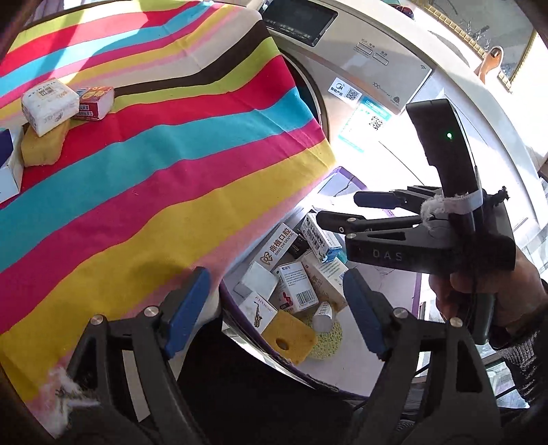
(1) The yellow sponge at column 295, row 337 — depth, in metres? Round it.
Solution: The yellow sponge at column 295, row 337 sits about 0.23 metres away.
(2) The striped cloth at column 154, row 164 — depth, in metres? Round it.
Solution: The striped cloth at column 154, row 164 sits about 0.16 metres away.
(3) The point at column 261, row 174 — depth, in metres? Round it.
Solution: The point at column 261, row 174 sits about 0.22 metres away.
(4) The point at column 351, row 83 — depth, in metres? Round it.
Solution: The point at column 351, row 83 sits about 0.32 metres away.
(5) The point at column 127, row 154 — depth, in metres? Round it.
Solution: The point at column 127, row 154 sits about 0.16 metres away.
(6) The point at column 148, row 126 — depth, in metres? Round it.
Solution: The point at column 148, row 126 sits about 0.19 metres away.
